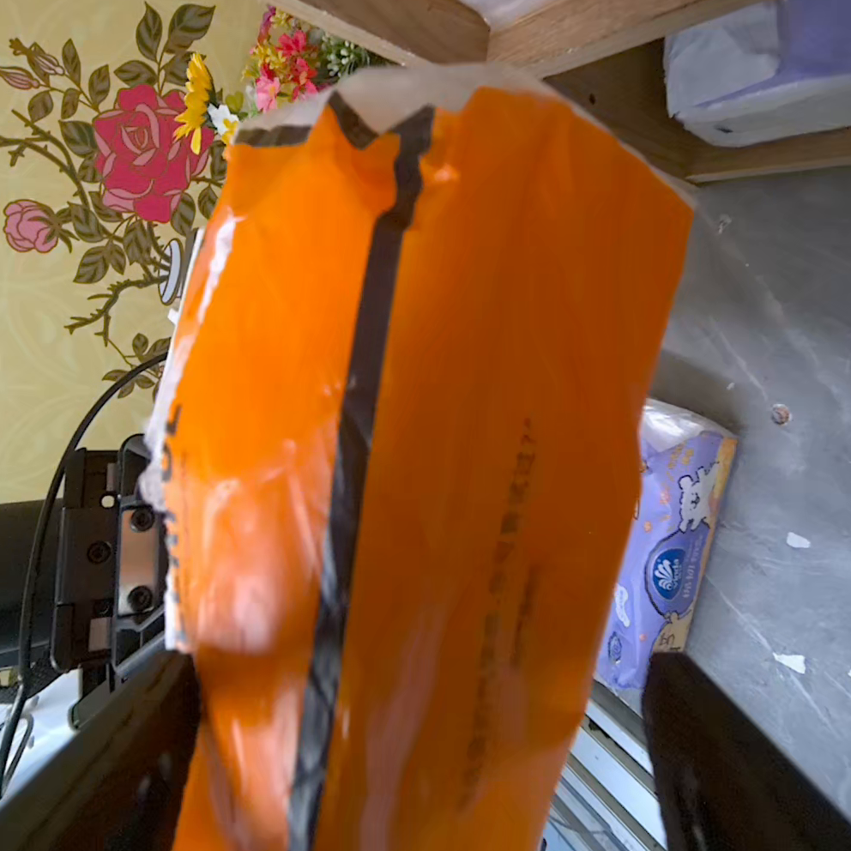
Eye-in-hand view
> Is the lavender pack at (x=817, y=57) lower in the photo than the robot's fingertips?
no
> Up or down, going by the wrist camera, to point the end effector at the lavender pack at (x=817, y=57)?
up
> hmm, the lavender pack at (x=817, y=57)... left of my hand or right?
right
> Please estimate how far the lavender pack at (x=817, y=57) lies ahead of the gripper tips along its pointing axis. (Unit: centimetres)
19.0 cm
